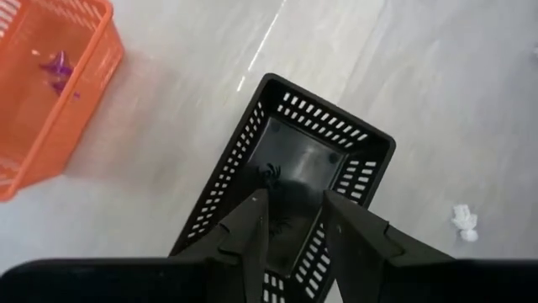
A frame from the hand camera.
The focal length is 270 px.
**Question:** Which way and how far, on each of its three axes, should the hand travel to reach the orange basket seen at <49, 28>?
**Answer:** Left by 20.5 centimeters, up by 7.9 centimeters, forward by 16.3 centimeters.

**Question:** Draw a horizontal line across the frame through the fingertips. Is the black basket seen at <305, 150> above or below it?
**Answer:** Above.

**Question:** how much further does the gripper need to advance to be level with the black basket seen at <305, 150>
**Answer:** Approx. 14.2 centimeters.

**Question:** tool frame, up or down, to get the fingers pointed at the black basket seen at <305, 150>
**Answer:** Down.

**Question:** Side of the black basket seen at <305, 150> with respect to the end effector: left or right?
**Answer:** Right.

